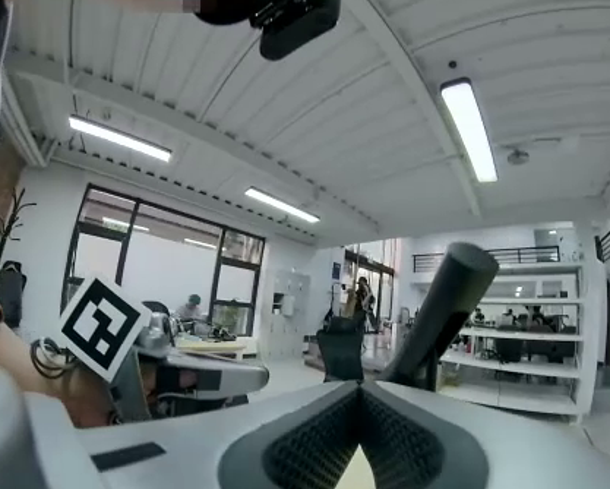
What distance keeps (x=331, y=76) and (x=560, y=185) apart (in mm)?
3010

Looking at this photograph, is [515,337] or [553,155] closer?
[553,155]

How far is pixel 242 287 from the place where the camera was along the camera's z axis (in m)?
4.83

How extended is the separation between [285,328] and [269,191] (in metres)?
2.75

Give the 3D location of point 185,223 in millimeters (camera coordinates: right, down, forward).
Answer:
(-2343, -437, 4288)

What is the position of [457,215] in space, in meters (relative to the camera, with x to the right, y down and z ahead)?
(2.462, -0.535, 3.083)

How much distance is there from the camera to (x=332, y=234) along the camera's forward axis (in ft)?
16.89

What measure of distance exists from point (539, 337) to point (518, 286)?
593.6 centimetres

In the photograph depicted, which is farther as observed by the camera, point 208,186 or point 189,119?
point 208,186

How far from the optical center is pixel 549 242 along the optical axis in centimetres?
467.1

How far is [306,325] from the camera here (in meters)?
5.12

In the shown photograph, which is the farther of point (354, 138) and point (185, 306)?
point (185, 306)

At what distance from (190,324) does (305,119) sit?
91.27 inches

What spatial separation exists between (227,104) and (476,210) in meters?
3.30

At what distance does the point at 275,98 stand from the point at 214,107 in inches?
26.19

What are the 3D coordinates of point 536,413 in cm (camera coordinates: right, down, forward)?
(261.3, 199.7, 122.5)

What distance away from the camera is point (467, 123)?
1215 mm

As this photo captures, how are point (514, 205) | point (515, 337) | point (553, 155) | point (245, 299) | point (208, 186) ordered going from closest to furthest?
1. point (553, 155)
2. point (515, 337)
3. point (514, 205)
4. point (208, 186)
5. point (245, 299)

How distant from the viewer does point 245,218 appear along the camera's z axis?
4.60 m

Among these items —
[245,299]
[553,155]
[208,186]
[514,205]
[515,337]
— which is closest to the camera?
[553,155]

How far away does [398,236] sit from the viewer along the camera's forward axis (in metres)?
3.90

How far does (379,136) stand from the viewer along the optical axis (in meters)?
2.08

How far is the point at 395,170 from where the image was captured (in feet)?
8.32
